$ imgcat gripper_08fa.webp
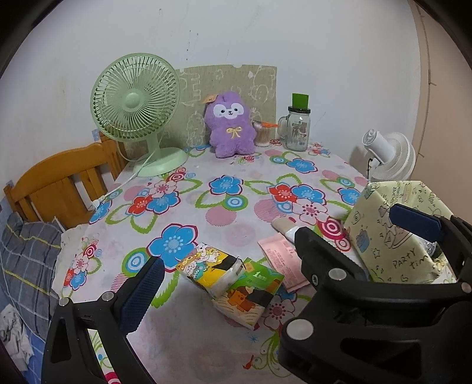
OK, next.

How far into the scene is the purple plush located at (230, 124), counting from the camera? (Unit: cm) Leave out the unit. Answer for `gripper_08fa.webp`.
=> 47.4
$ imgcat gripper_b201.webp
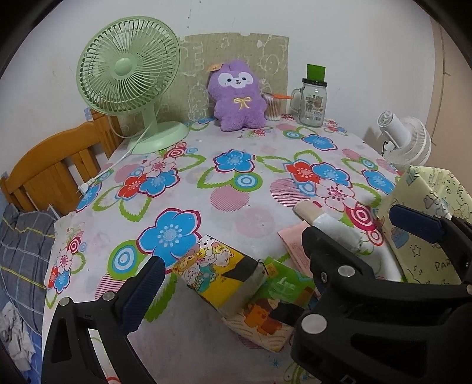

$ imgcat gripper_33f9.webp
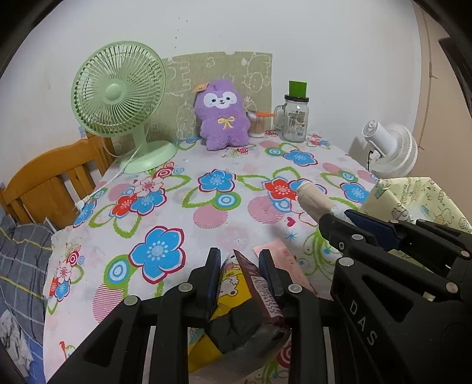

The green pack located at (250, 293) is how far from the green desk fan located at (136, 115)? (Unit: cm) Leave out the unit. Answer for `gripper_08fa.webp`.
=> 39.3
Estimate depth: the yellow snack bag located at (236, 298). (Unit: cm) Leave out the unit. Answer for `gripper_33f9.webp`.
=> 7.0
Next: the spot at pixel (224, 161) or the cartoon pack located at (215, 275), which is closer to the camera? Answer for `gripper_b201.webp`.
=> cartoon pack located at (215, 275)
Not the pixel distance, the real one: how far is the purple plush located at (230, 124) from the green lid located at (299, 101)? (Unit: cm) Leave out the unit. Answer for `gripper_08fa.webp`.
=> 22.2
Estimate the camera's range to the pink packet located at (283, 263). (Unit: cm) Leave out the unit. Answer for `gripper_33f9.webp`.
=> 19.9
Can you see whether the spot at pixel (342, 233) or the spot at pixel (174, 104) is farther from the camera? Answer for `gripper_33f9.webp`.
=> spot at pixel (174, 104)
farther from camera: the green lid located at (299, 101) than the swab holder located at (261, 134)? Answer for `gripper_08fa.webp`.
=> No
